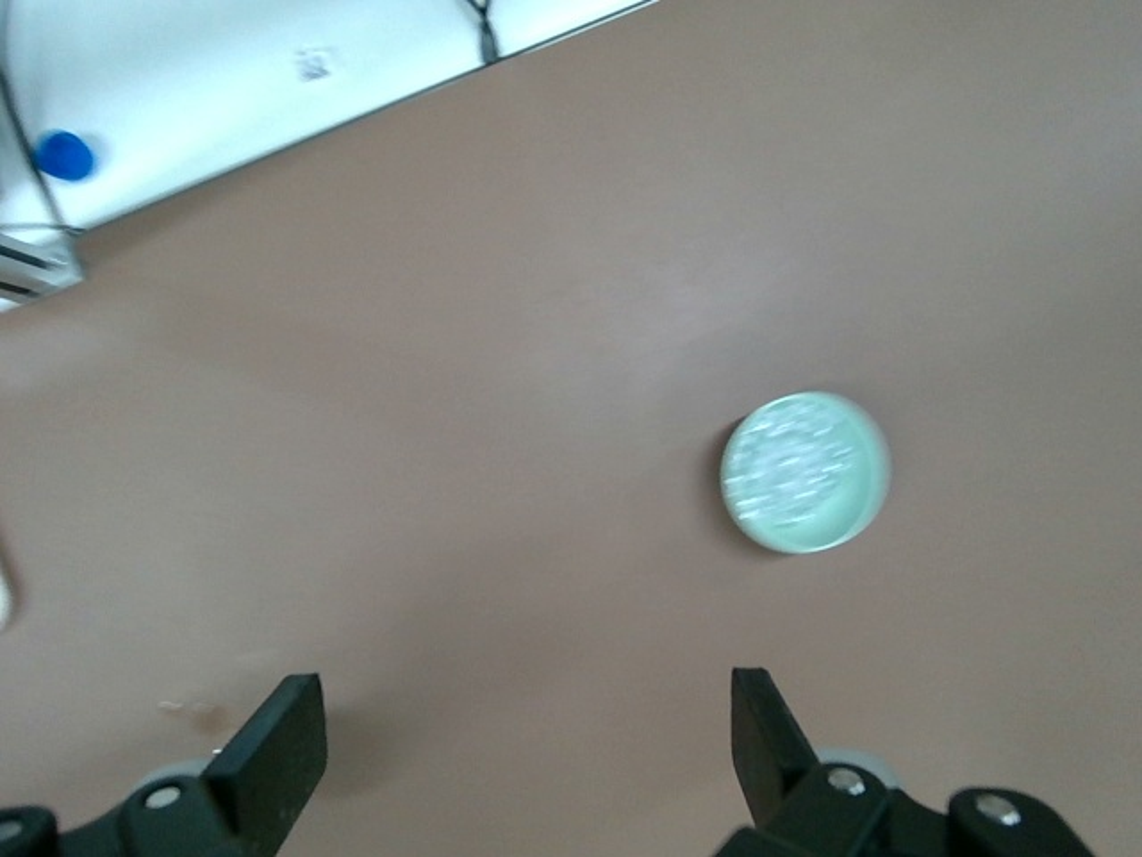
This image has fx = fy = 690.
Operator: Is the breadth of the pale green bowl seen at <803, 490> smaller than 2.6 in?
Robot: No
